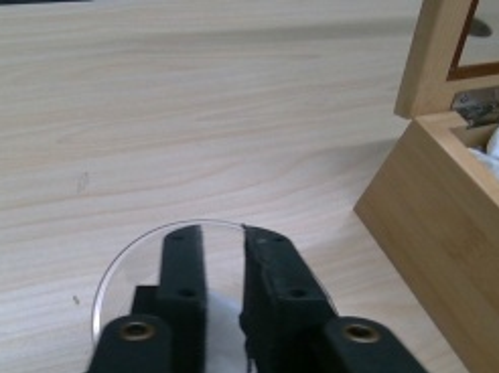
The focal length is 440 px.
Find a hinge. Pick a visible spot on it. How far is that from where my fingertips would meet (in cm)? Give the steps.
Where the fingertips would meet: at (224, 272), depth ~ 11.4 cm
Hinge: at (481, 106), depth ~ 24.2 cm
Ahead = object depth - fingertip depth = 24.2 - 11.4 = 12.8 cm
Right of the fingertips ~ 15.4 cm
Down from the fingertips ~ -8.4 cm
Straight-line distance = sqrt(ahead**2 + right**2 + down**2) = sqrt(12.8**2 + 15.4**2 + (-8.4)**2) = 21.7 cm
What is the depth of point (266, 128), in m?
0.326
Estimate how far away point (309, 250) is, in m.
0.263
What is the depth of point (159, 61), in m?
0.362
